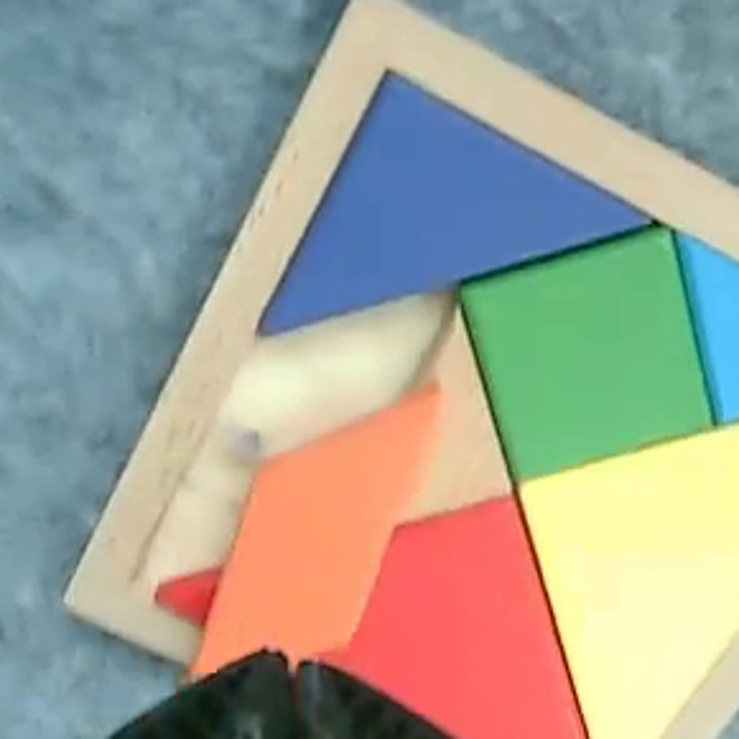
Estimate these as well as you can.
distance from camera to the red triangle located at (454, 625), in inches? 8.2 in
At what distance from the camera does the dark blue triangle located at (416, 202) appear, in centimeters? 18.4 cm
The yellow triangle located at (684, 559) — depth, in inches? 8.0 in
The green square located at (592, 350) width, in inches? 1.4 in
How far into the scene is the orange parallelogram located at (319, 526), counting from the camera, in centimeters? 20.4 cm
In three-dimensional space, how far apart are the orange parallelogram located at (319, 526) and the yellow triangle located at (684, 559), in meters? 0.065 m
